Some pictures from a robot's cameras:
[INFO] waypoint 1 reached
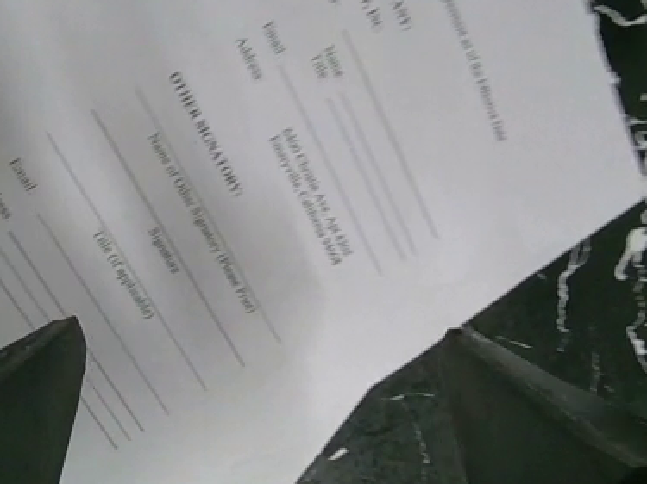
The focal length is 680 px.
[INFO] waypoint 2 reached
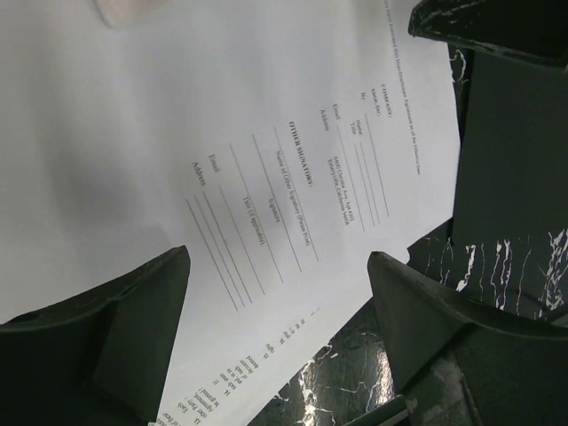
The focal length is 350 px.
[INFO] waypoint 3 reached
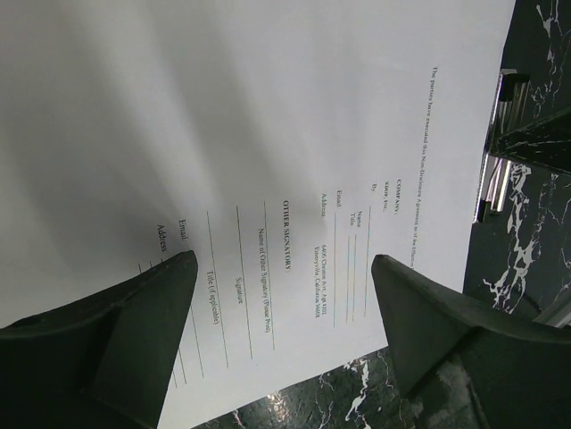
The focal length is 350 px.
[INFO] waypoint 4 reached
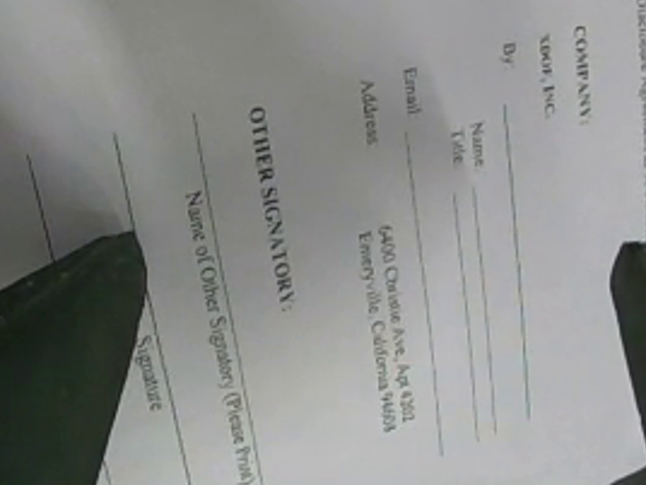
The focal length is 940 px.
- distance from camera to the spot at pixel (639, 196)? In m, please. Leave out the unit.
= 0.213
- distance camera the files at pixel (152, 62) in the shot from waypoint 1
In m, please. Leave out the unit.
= 0.179
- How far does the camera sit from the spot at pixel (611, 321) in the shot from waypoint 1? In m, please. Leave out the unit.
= 0.255
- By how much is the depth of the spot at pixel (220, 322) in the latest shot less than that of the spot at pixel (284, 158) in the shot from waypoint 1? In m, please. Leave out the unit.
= 0.029
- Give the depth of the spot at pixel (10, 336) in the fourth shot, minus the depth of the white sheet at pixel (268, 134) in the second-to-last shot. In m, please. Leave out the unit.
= -0.047
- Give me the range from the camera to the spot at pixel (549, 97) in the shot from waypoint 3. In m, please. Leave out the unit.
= 0.248
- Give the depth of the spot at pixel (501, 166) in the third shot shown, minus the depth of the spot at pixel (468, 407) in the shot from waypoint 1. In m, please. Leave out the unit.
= 0.105
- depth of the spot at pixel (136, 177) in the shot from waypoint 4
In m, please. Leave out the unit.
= 0.152
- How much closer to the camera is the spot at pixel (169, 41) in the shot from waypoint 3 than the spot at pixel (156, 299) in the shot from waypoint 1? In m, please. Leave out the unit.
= 0.064
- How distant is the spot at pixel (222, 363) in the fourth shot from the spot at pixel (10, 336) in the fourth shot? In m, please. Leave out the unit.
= 0.069
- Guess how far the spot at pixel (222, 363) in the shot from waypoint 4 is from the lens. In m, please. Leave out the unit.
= 0.172
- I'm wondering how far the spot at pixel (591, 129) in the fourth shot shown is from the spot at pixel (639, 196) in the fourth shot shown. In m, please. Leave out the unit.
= 0.026
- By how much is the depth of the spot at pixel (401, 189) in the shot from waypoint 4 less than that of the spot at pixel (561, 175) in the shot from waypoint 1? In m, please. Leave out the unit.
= 0.058
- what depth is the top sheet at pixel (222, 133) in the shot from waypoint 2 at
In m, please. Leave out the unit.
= 0.171
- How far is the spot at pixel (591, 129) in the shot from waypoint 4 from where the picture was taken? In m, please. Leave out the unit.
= 0.198
